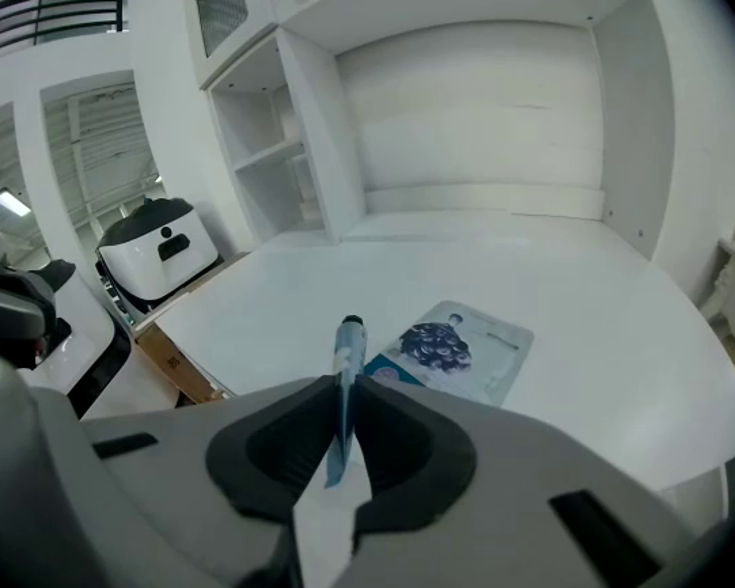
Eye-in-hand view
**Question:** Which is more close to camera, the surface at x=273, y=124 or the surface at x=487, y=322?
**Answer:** surface at x=487, y=322

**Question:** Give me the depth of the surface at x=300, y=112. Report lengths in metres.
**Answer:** 0.299

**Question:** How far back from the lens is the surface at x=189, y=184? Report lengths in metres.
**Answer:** 0.879

